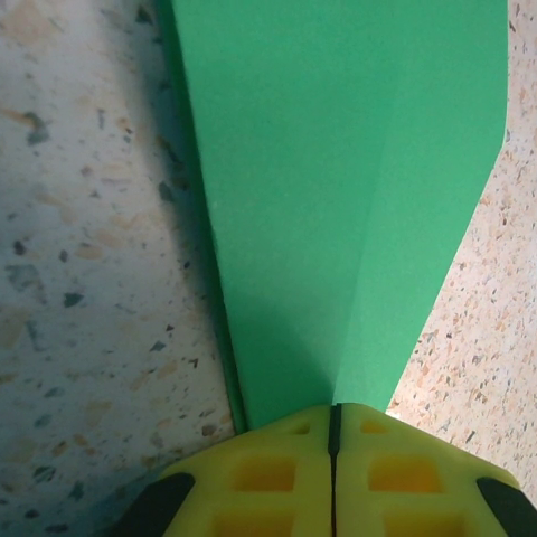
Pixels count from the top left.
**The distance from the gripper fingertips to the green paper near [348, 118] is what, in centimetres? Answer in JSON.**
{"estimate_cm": 6.3}

